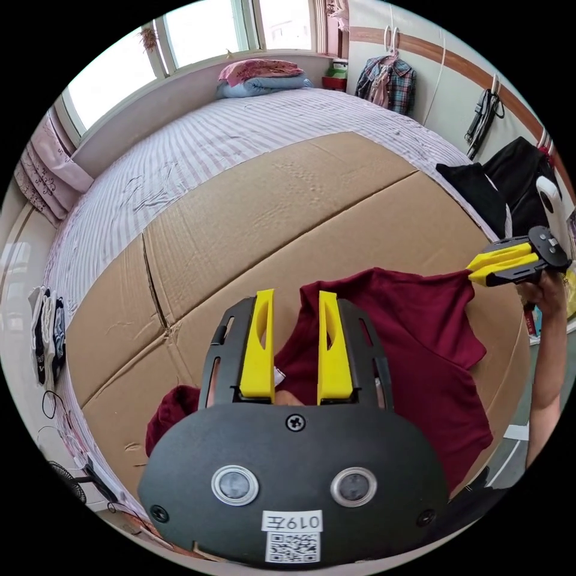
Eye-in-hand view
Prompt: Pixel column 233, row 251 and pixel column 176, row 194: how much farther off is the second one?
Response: 11.6 centimetres

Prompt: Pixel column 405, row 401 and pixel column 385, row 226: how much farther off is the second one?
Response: 10.0 centimetres

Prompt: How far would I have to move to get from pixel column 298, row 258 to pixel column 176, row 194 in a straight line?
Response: 45.4 centimetres

